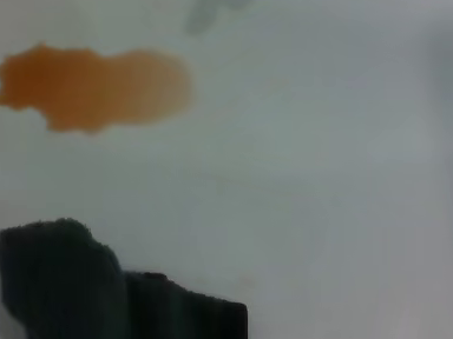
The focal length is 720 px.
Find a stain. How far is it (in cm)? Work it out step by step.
Position in the image: (84, 91)
Edge pixels: (0, 86), (192, 94)
Span in the image = √((192 − 0)² + (94 − 86)²) = 192 px
Real span ≈ 7.9 cm
Depth = focal length × real span / span in the image = 720 × 7.9 / 192 = 29.6 cm
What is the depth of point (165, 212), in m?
0.270
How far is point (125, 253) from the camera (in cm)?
25.9
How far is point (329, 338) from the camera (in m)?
0.255
